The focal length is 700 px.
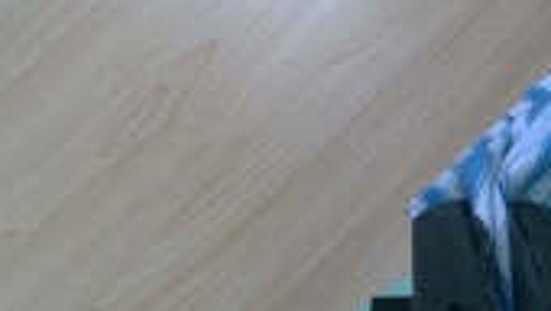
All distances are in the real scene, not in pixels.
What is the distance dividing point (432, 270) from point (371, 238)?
0.427ft

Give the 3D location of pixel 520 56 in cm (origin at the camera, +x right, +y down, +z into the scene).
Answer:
(8.3, -3.4, 23.1)

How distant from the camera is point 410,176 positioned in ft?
0.716

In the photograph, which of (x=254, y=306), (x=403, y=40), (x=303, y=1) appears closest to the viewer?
(x=254, y=306)

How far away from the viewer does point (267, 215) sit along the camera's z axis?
228 millimetres

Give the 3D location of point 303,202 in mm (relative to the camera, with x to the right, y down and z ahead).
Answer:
(9, 15, 226)

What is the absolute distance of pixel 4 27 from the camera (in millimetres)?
328

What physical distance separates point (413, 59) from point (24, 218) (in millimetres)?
145

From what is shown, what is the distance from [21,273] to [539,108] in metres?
0.197

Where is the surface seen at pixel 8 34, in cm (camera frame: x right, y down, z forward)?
(-10.9, -5.0, 32.6)

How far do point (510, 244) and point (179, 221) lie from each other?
0.162m

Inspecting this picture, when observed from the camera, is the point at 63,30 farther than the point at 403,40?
Yes

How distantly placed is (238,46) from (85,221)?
0.085m

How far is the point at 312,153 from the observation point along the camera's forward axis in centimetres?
23.6

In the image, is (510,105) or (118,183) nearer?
(510,105)

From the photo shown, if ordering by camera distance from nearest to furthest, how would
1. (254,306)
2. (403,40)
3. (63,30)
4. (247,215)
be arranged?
(254,306) → (247,215) → (403,40) → (63,30)

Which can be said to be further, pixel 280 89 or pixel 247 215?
pixel 280 89

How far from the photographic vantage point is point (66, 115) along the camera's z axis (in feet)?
0.935

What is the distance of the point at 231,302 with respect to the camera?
0.702 feet

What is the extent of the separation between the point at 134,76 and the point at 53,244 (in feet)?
0.238

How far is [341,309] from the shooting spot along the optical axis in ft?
0.656

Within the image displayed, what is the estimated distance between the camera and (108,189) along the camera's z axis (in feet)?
0.839

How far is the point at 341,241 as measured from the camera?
0.698ft
